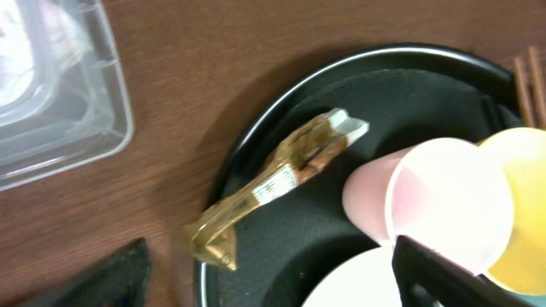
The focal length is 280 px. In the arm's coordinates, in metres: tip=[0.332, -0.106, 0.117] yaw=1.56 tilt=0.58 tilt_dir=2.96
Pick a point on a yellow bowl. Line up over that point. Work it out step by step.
Yellow bowl: at (516, 146)
Where the gripper would land: (253, 214)
Offset right in the image ≈ 0.202 m
Offset up in the image ≈ 0.056 m
Image right, in the arm's axes = (cos(yaw), sin(yaw)) = (cos(1.56), sin(1.56)) = (0.011, 1.000)
Image up, in the arm's axes = (-sin(yaw), cos(yaw)) = (-1.000, 0.011)
Move = offset right × image right + offset up × image up = 0.202 × (0.011, 1.000) + 0.056 × (-1.000, 0.011) = (-0.054, 0.203) m
Goal = tip + move = (0.332, -0.106) + (-0.054, 0.203) = (0.278, 0.097) m
Length of the move = √((-0.054)² + 0.203²) = 0.210 m
Lined up already (within 0.02 m)? 0.210 ≥ 0.02, so no
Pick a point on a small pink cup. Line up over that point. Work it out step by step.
Small pink cup: at (429, 194)
Where the gripper would land: (253, 214)
Offset right in the image ≈ 0.124 m
Offset up in the image ≈ 0.017 m
Image right, in the arm's axes = (cos(yaw), sin(yaw)) = (cos(1.56), sin(1.56)) = (0.011, 1.000)
Image up, in the arm's axes = (-sin(yaw), cos(yaw)) = (-1.000, 0.011)
Move = offset right × image right + offset up × image up = 0.124 × (0.011, 1.000) + 0.017 × (-1.000, 0.011) = (-0.016, 0.124) m
Goal = tip + move = (0.332, -0.106) + (-0.016, 0.124) = (0.316, 0.018) m
Length of the move = √((-0.016)² + 0.124²) = 0.125 m
Lined up already (within 0.02 m)? 0.125 ≥ 0.02, so no
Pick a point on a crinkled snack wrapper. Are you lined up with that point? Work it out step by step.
Crinkled snack wrapper: at (316, 143)
Where the gripper would land: (253, 214)
Offset right in the image ≈ 0.043 m
Offset up in the image ≈ 0.053 m
Image right, in the arm's axes = (cos(yaw), sin(yaw)) = (cos(1.56), sin(1.56)) = (0.011, 1.000)
Image up, in the arm's axes = (-sin(yaw), cos(yaw)) = (-1.000, 0.011)
Move = offset right × image right + offset up × image up = 0.043 × (0.011, 1.000) + 0.053 × (-1.000, 0.011) = (-0.053, 0.044) m
Goal = tip + move = (0.332, -0.106) + (-0.053, 0.044) = (0.279, -0.062) m
Length of the move = √((-0.053)² + 0.044²) = 0.069 m
Lined up (within 0.02 m)? 0.069 ≥ 0.02, so no
